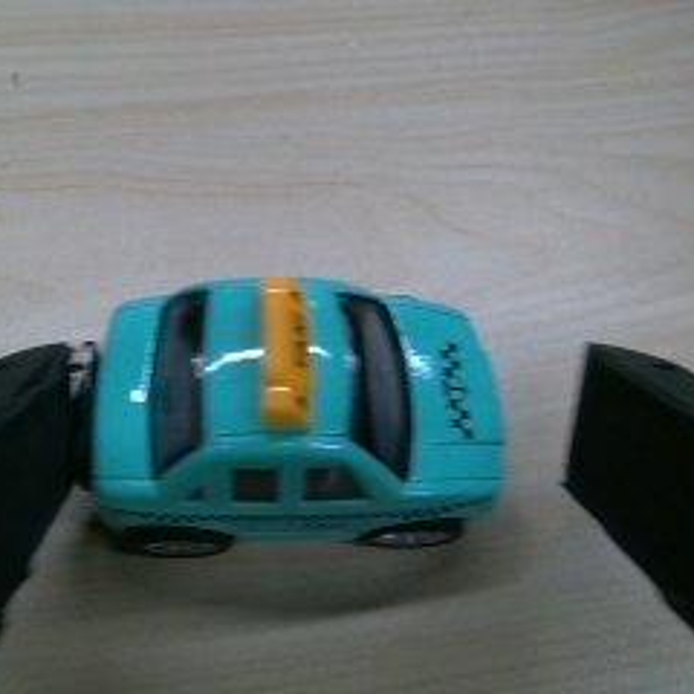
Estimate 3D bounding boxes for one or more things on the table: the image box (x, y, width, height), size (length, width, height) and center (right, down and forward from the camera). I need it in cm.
- turquoise toy taxi car: [90, 278, 413, 277]; [5.8, 3.6, 3.1]; [-0.8, 1.2, 9.7] cm

